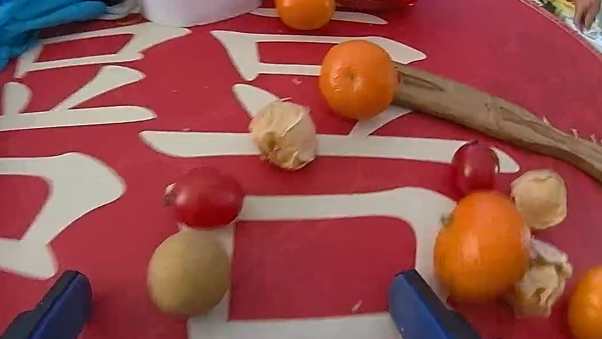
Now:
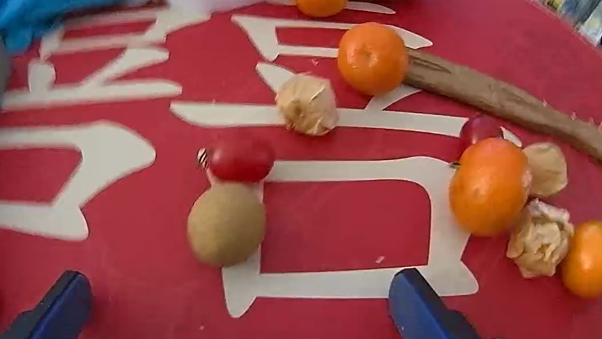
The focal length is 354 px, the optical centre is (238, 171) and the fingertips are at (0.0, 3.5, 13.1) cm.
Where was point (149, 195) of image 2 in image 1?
[116, 232]
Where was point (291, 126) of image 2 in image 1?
[266, 158]
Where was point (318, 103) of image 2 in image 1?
[294, 135]
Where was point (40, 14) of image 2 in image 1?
[16, 32]
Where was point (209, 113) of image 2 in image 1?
[181, 142]
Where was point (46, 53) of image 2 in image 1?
[22, 73]
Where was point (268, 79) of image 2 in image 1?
[245, 102]
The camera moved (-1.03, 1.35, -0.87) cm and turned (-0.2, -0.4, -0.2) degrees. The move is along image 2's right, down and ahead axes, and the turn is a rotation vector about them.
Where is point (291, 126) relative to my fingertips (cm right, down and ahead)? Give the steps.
Same point in image 1: (266, 158)
Lens distortion: small
Without the rotation = (266, 158) rotated by (0.2, 0.4, 0.2) degrees = (269, 157)
Disparity in y = 157 - 126 = 31 px
Pixels from centre = 157 - 171 = -14 px
Depth = (focal length · move down - pixels from centre · move ahead) / disparity = (354 · 1.35 - (-14) · (-0.87)) / 31 = (477.9 - 12.18) / 31 = 465.72 / 31 = 15.0 cm
Right of the camera = (x - centre x) · depth / focal length = (291 - 238) · 15.0 / 354 = 2.2 cm
Down from the camera = (y - centre y) · depth / focal length = (126 - 171) · 15.0 / 354 = -1.9 cm
From the fingertips = (right, down, depth) - fingertips = (2.2, -1.9, 15.0) - (0.0, 3.5, 13.1) = (2.2, -5.4, 1.9) cm
Is that point where the fingertips would close? no
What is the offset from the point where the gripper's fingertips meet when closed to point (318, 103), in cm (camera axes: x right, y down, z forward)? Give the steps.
Same point in image 1: (294, 135)
Lens distortion: small
Without the rotation = (294, 135) rotated by (0.2, 0.4, 0.2) degrees = (297, 134)
Disparity in y = 134 - 103 = 31 px
Pixels from centre = 134 - 171 = -37 px
Depth = (focal length · move down - pixels from centre · move ahead) / disparity = (354 · 1.35 - (-37) · (-0.87)) / 31 = (477.9 - 32.19) / 31 = 445.71 / 31 = 14.4 cm
Right of the camera = (x - centre x) · depth / focal length = (318 - 238) · 14.4 / 354 = 3.3 cm
Down from the camera = (y - centre y) · depth / focal length = (103 - 171) · 14.4 / 354 = -2.8 cm
From the fingertips = (right, down, depth) - fingertips = (3.3, -2.8, 14.4) - (0.0, 3.5, 13.1) = (3.3, -6.3, 1.3) cm
Is that point where the fingertips would close? no
